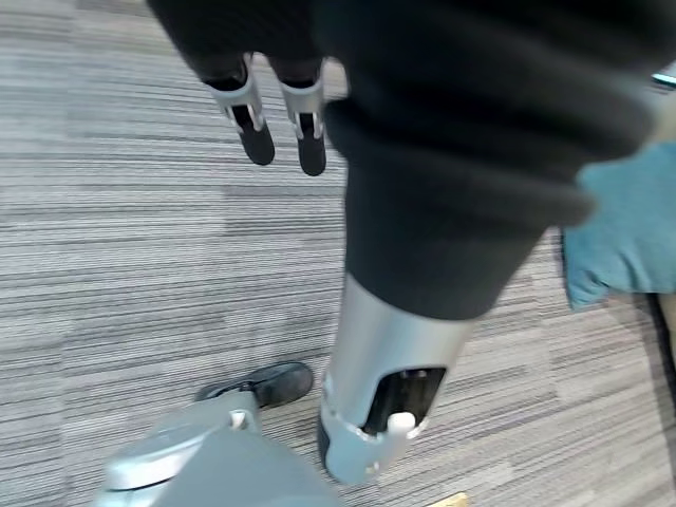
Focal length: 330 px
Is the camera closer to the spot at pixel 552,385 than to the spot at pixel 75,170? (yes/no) no
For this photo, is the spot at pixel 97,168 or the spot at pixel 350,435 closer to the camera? the spot at pixel 350,435
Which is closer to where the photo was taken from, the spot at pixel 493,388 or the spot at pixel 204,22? the spot at pixel 204,22
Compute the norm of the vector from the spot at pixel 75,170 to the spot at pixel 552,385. 110.4 centimetres
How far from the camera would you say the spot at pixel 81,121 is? 57.0 centimetres
